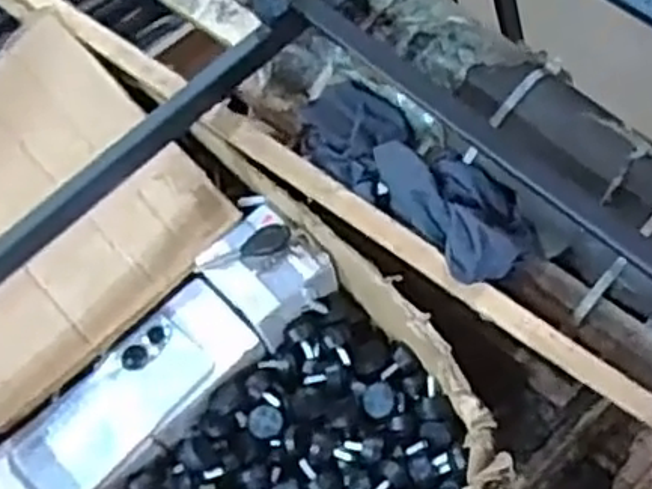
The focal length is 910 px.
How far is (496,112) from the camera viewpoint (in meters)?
0.710

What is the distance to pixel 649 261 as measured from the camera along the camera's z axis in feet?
1.965

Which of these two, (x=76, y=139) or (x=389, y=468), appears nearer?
(x=389, y=468)

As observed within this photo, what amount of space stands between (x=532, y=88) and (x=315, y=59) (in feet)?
0.634

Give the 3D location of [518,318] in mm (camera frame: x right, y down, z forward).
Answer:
(140, 53, 651)

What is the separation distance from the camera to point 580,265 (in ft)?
2.248

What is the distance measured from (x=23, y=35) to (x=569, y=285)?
0.520 m

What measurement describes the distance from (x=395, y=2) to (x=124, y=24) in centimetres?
91.3

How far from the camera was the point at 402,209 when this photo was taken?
27.50 inches

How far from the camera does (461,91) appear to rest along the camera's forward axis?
71.7cm

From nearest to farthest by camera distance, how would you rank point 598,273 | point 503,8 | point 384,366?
point 598,273, point 384,366, point 503,8

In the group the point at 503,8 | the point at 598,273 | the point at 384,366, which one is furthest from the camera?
the point at 503,8

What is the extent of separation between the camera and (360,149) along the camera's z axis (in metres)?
0.727

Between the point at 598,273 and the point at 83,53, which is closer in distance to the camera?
the point at 598,273

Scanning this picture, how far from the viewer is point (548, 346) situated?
25.14 inches

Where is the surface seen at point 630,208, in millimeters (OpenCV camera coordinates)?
(227, -27, 657)

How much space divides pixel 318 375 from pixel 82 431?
0.190 metres

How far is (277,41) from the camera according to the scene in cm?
73.3

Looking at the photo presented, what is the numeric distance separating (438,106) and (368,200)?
3.57 inches

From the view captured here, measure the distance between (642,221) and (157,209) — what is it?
0.399 meters

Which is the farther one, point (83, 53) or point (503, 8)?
point (503, 8)

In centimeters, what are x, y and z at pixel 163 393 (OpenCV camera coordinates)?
(-12.8, 11.8, 75.9)

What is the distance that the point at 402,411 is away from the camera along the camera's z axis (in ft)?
2.469
